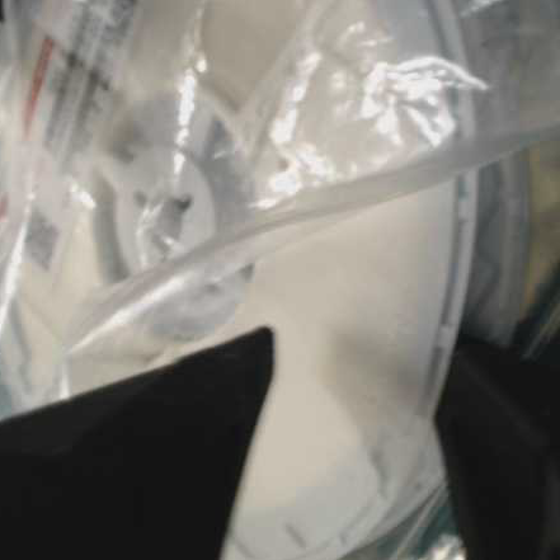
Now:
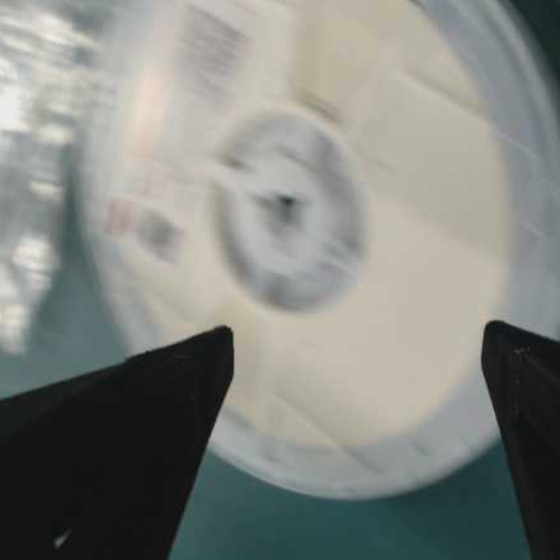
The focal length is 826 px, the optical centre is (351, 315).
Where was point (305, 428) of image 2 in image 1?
out of view
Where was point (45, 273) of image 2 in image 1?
out of view
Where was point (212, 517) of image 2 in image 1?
out of view
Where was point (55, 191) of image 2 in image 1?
out of view
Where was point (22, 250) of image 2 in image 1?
out of view
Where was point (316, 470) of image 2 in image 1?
out of view
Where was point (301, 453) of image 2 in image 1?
out of view
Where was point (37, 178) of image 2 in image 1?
out of view
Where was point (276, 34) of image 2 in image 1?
out of view
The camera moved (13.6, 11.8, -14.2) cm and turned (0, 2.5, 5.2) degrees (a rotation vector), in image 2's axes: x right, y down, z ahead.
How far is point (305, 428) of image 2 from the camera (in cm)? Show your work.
Match in image 1: out of view, so can't triangulate
Depth: about 25.6 cm
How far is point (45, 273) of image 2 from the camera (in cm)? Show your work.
Match in image 1: out of view, so can't triangulate
Depth: about 31.9 cm
